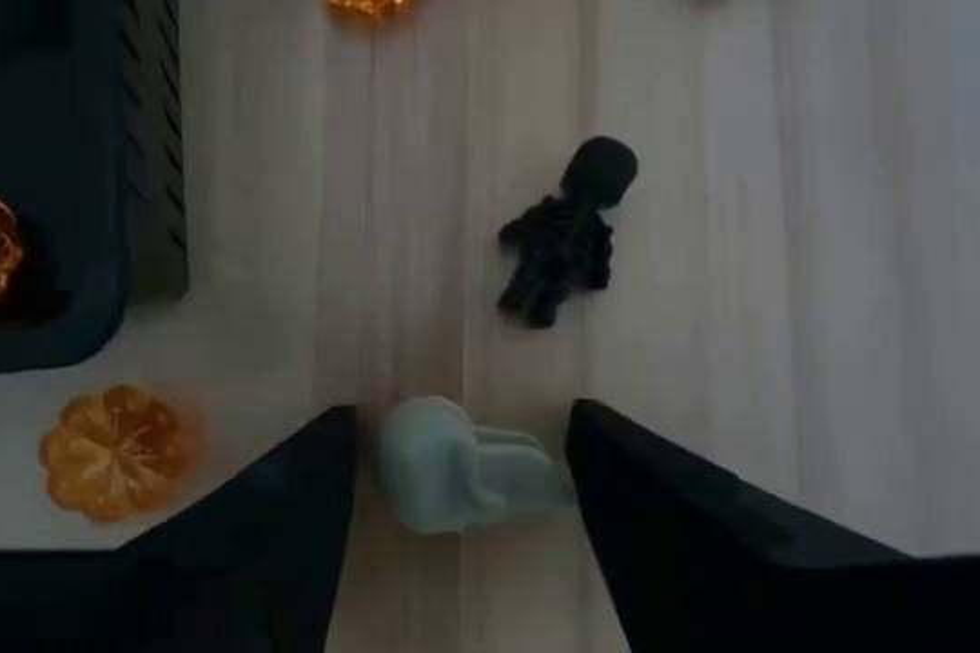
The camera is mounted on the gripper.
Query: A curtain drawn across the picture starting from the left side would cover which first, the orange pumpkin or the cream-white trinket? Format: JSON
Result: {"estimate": "the orange pumpkin"}
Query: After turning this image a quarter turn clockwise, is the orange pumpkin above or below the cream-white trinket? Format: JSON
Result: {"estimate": "above"}
